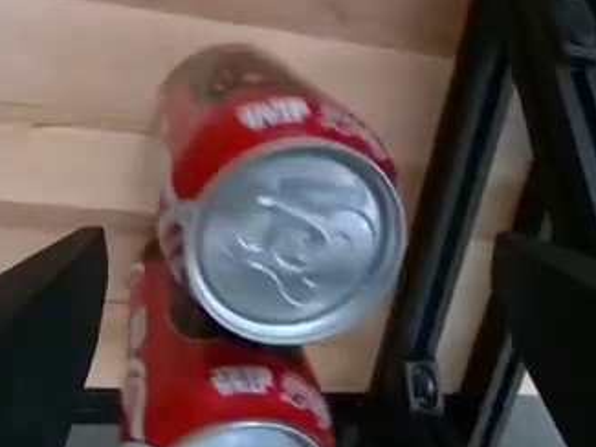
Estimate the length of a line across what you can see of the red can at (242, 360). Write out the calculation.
Physical size ≈ 5.7 cm
Edge pixels: (129, 360), (305, 360)
Apparent size = 305 - 129 = 176 px
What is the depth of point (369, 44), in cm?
26.4
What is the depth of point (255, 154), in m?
0.139
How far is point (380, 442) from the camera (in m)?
0.290
